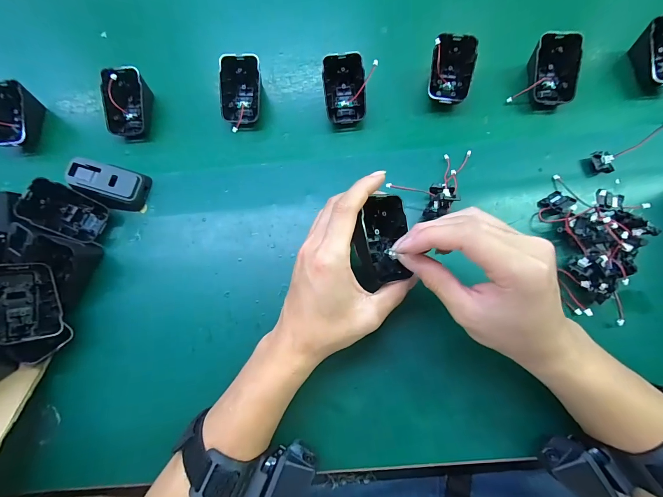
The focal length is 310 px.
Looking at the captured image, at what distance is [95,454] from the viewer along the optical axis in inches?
11.89

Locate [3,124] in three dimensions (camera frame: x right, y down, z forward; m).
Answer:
(-0.369, -0.139, 0.353)

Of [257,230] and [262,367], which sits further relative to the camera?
[257,230]

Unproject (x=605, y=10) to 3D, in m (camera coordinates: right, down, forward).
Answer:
(0.662, -0.574, 0.757)

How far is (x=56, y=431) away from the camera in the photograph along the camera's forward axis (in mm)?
291

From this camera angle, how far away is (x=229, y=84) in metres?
0.35

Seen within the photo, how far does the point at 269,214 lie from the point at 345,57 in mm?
188

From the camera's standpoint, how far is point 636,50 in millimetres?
355

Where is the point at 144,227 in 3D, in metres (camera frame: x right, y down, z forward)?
(-0.196, -0.022, 0.329)

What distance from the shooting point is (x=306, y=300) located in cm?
22.8

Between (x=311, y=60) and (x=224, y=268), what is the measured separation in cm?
27.6

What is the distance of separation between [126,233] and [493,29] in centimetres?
114.1

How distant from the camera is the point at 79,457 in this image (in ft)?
0.98

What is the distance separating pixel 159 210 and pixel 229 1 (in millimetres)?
730

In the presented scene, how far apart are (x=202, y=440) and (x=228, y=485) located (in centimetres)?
3.6

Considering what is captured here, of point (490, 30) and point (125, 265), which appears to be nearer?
point (125, 265)

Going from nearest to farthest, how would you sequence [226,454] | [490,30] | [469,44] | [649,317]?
[226,454] → [649,317] → [469,44] → [490,30]

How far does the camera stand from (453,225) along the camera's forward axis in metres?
0.20

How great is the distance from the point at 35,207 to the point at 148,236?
103 millimetres

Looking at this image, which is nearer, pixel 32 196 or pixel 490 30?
pixel 32 196

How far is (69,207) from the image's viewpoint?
32.4 centimetres

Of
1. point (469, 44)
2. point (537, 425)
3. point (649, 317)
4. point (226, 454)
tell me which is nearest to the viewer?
point (226, 454)

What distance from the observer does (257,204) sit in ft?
1.08
